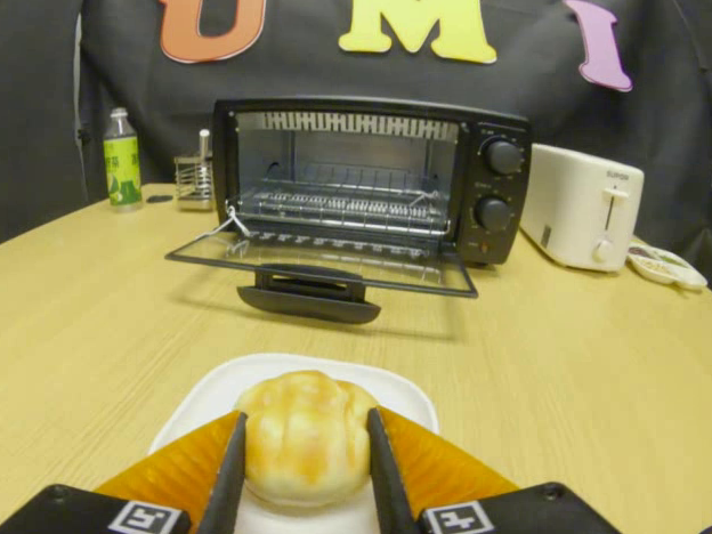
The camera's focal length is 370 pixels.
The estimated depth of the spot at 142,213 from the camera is 52.8 centimetres.
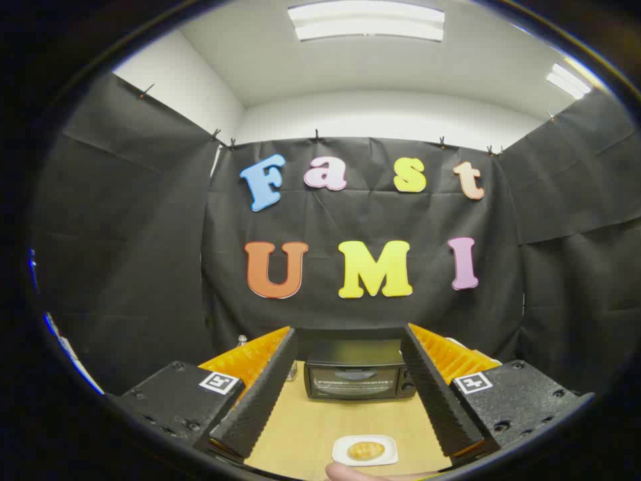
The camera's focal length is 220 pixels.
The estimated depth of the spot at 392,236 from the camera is 101.0 centimetres.
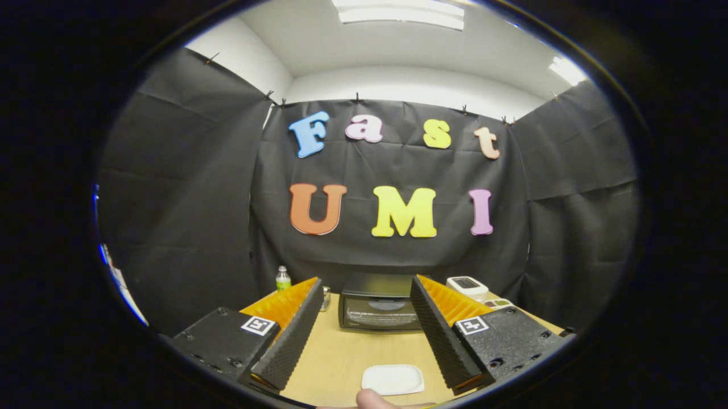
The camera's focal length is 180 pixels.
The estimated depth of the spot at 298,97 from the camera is 150.4 centimetres.
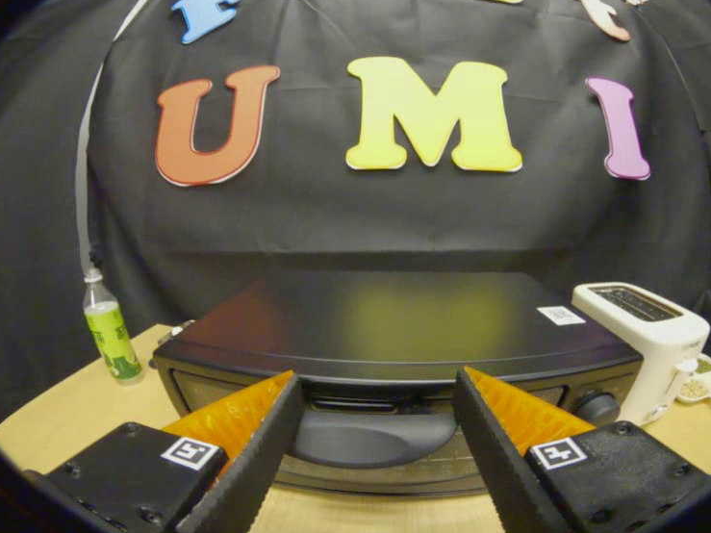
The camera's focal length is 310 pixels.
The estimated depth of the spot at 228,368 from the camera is 15.8 centimetres.
